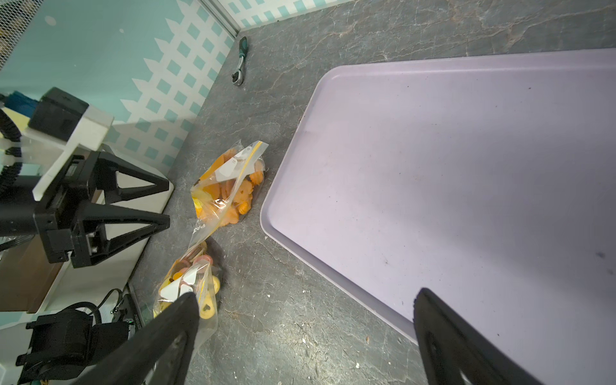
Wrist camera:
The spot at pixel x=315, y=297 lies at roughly 0.261m from the camera.
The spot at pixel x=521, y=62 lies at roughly 0.214m from the camera.
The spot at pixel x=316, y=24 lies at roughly 0.443m from the camera.
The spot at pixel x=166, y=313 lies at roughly 0.079m from the camera.
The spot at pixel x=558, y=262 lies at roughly 0.162m from the camera.
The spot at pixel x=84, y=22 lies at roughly 0.490m from the camera.
